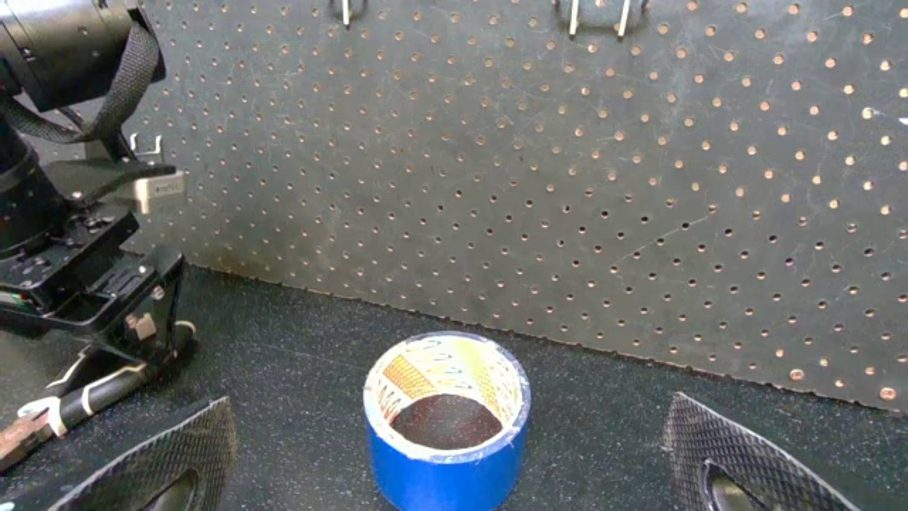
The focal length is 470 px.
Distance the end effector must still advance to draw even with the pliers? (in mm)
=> Roughly 159 mm.
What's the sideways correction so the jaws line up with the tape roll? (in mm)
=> Left by 6 mm.
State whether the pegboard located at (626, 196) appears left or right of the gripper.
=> Right.
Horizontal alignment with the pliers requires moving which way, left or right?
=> Left.
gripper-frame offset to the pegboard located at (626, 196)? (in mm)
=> Right by 113 mm / down by 36 mm / forward by 224 mm.
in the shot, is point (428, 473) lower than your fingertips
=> Yes.
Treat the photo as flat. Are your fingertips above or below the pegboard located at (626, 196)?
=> Below.
